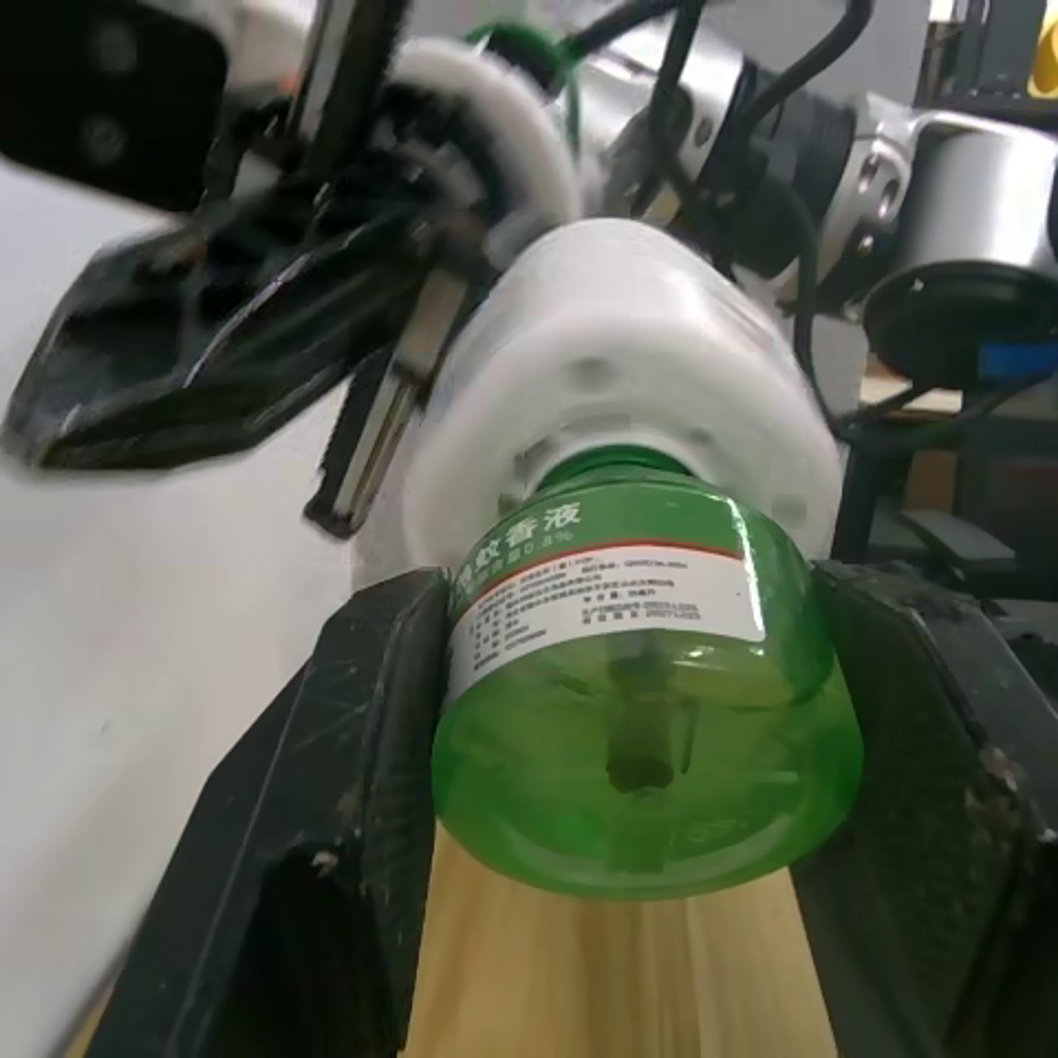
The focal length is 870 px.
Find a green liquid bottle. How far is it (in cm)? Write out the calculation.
Position in the image: (651, 739)
Edges: (450, 652), (848, 702)
Apparent size = √((848 - 450)² + (702 - 652)²) = 401 px
Actual size ≈ 3.7 cm
Depth = focal length · actual size / apparent size = 870 · 3.7 / 401 = 8.0 cm
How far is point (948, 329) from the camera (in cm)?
26.6
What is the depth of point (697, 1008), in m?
0.36
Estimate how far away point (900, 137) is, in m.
0.25
